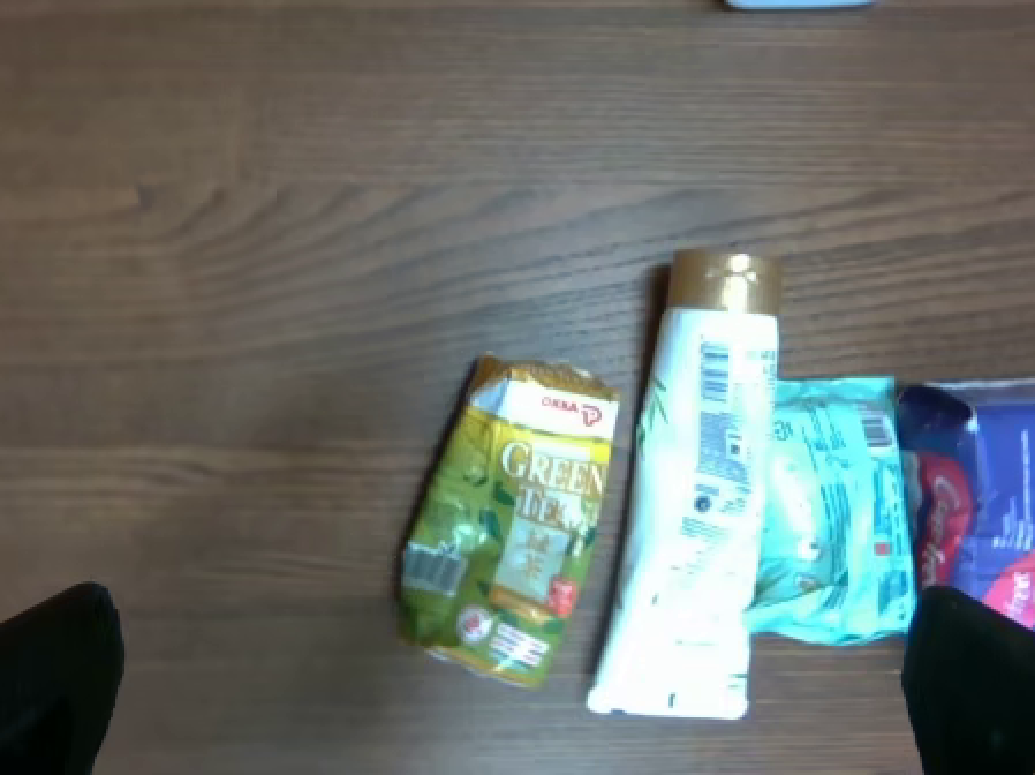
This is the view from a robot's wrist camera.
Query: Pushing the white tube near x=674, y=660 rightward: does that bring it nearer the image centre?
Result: no
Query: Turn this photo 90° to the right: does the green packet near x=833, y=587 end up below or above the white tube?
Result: below
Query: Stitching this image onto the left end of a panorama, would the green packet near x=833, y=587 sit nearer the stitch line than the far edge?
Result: yes
